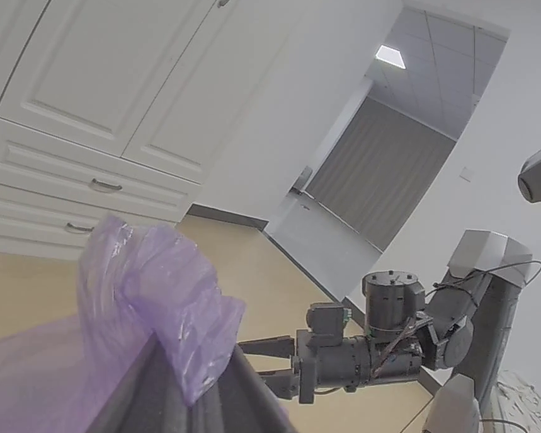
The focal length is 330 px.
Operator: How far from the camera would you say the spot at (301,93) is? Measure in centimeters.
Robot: 224.2 cm.
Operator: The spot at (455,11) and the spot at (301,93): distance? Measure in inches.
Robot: 59.6 in.
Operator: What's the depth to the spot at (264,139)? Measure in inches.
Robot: 88.9 in.
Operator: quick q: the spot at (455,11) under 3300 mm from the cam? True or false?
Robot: True.
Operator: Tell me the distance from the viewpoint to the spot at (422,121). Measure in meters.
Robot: 6.156 m.
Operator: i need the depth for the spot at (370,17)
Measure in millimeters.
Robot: 2294 mm.
